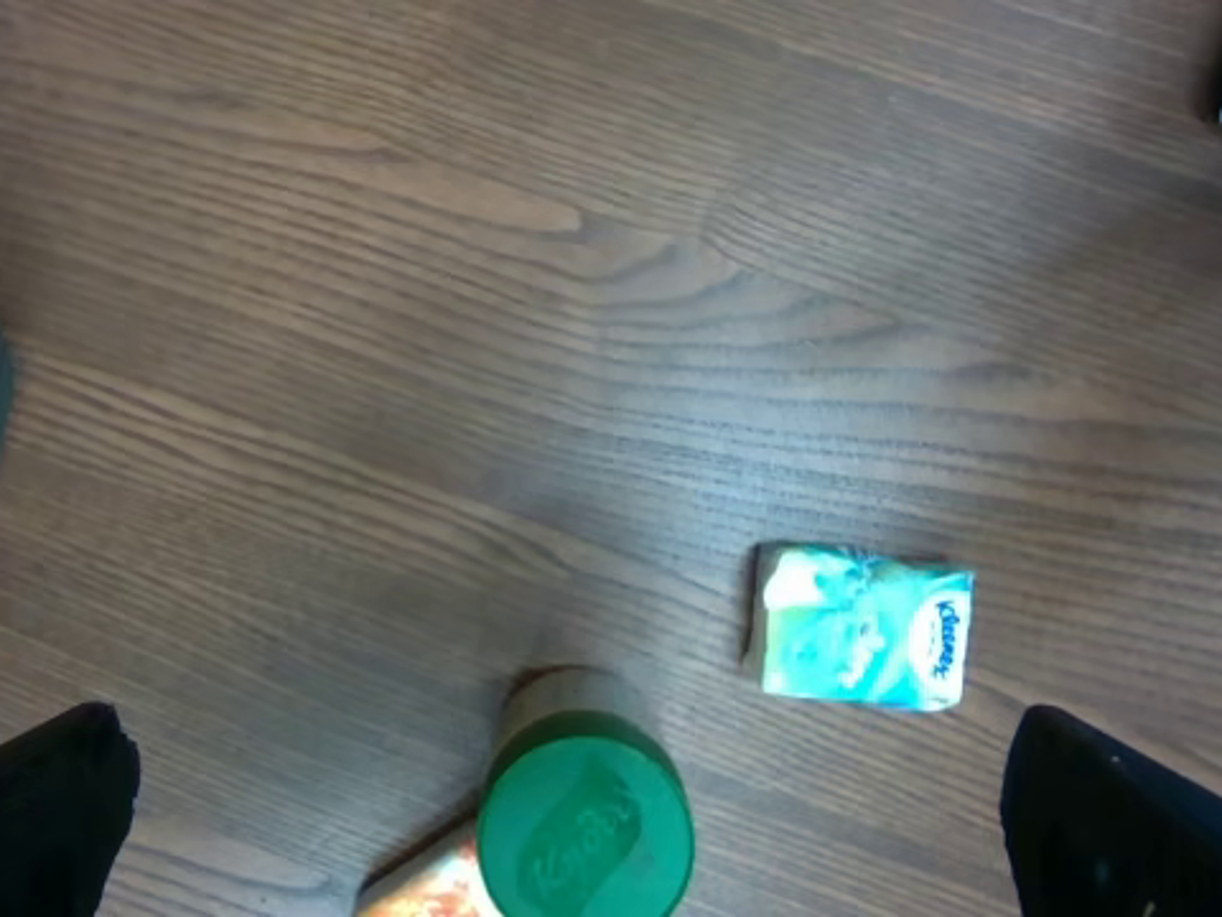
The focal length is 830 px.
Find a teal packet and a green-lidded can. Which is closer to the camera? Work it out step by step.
Teal packet: at (864, 615), depth ≈ 29.4 cm
Green-lidded can: at (586, 831), depth ≈ 23.9 cm
Depths: 23.9 < 29.4
Closer: green-lidded can
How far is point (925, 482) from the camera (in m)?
0.322
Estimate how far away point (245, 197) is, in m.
0.330
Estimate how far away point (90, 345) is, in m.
0.331
